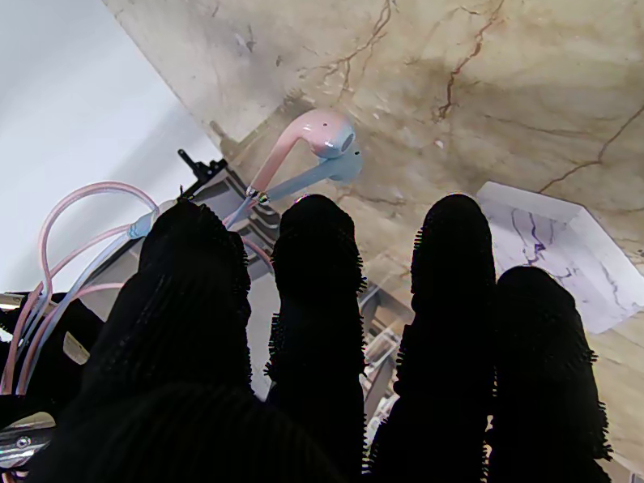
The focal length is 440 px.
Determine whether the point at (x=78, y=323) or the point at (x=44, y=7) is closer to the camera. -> The point at (x=78, y=323).
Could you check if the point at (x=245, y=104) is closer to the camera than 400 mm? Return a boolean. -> False
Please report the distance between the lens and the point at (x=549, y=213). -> Approximately 199 mm.
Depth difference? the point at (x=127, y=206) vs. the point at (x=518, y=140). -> Approximately 1358 mm.
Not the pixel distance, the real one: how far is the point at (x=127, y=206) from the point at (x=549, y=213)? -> Approximately 1568 mm.
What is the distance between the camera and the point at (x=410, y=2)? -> Approximately 181 mm.
